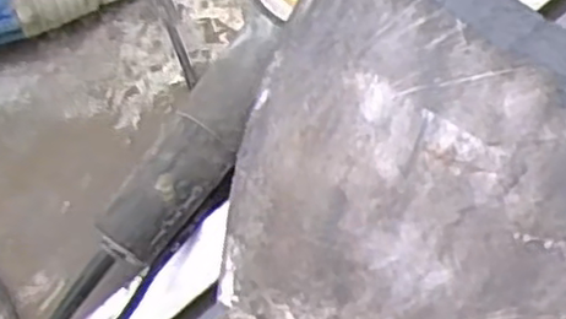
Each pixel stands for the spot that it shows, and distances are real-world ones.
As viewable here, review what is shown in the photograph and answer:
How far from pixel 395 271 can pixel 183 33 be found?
1.664ft

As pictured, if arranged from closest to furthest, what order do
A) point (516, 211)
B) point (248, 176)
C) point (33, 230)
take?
point (516, 211)
point (248, 176)
point (33, 230)

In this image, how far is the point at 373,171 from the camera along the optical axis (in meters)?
0.188

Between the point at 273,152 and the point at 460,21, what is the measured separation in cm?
5.0

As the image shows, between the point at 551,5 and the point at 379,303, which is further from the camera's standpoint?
the point at 551,5

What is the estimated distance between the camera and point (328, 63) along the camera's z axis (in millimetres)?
196

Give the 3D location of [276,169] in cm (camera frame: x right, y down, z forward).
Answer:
(-0.2, 0.2, 19.5)

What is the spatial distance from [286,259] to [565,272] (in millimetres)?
58

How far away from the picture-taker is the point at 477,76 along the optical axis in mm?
185

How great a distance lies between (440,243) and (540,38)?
0.048 meters

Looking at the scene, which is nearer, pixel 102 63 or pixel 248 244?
pixel 248 244

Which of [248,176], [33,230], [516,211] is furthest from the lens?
[33,230]

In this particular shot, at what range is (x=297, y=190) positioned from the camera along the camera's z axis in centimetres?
19.2

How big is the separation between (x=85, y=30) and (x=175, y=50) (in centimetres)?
7.7

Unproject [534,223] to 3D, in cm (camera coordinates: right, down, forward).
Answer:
(5.1, 1.3, 17.5)

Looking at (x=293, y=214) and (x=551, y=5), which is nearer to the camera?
(x=293, y=214)

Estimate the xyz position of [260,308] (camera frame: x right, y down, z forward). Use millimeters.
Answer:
(-5, 33, 190)

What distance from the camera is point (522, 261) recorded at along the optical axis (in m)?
0.174

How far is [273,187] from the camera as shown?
195mm

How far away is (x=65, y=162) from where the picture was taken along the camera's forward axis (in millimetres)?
644

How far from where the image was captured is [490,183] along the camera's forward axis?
179mm

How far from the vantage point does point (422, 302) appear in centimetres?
17.9

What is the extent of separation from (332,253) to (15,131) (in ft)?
1.672
